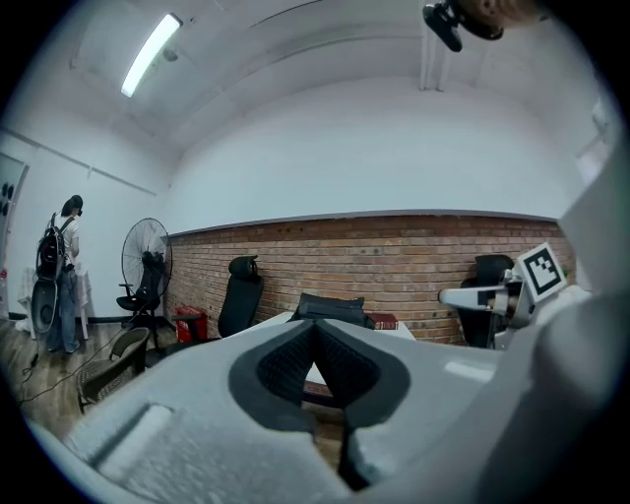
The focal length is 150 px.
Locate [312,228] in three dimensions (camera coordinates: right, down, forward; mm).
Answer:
(-20, -157, 1087)

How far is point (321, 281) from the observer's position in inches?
39.62

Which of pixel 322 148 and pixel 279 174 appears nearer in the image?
pixel 322 148

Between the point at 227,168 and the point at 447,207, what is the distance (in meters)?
1.887

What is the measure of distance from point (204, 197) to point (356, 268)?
1716 mm

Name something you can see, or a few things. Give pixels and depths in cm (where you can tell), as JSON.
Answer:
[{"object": "person", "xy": [64, 278]}, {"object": "bag", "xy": [332, 309], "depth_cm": 62.0}]

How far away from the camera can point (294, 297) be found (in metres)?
1.044

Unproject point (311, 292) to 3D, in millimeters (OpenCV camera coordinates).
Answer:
(-26, 299, 1012)

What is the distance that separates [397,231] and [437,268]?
1.164ft

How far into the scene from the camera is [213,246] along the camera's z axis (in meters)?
1.417

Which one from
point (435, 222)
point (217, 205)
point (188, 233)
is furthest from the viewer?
point (188, 233)

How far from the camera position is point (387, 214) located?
85.7cm

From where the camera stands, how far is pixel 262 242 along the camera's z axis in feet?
3.967

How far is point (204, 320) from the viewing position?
4.259 feet

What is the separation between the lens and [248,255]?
1.237 meters

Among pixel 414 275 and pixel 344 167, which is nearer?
pixel 414 275

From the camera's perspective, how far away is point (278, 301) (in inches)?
42.55

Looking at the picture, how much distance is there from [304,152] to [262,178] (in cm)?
40.1
